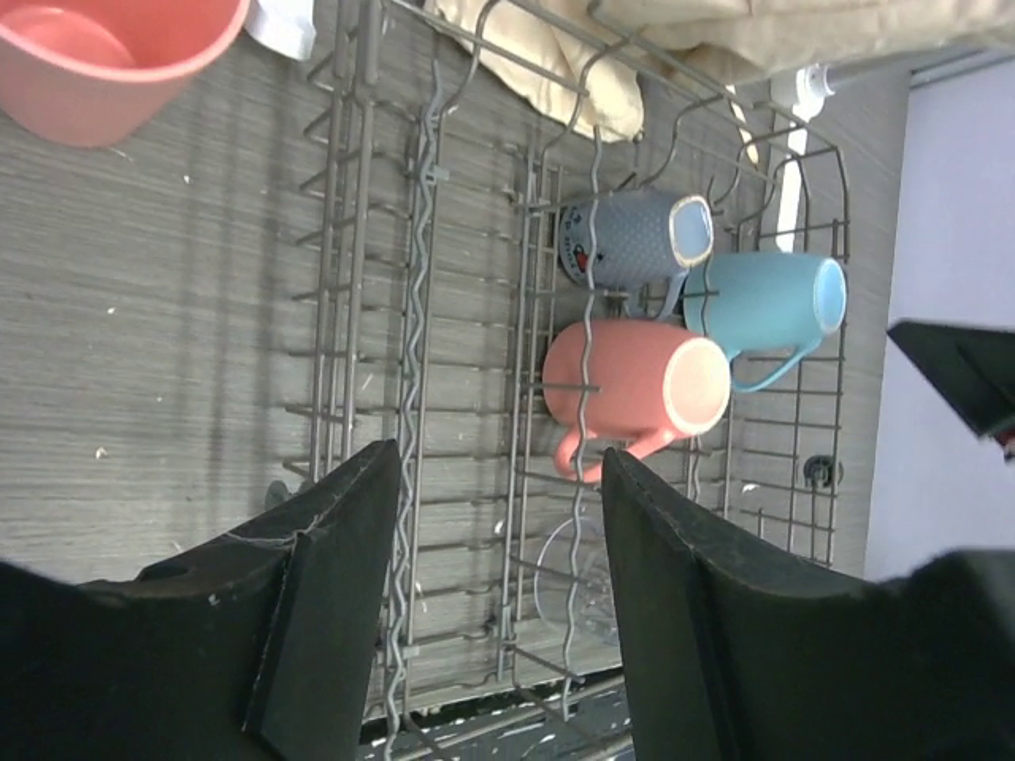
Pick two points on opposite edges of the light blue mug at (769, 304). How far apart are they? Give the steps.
Actual size: about 9.8 cm
Edges: (731, 254), (806, 352)
Size in pixels = sqrt((806 - 731)^2 + (352 - 254)^2) = 123 px
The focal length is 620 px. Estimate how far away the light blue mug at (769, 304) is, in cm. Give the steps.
Distance from the camera = focal length * actual size / size in pixels = 620 * 9.8 / 123 = 49.4 cm
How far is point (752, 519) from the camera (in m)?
0.61
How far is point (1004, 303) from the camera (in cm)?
73.6
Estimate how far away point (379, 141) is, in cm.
35.7
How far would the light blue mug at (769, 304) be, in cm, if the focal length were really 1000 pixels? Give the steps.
Distance from the camera = focal length * actual size / size in pixels = 1000 * 9.8 / 123 = 79.7 cm
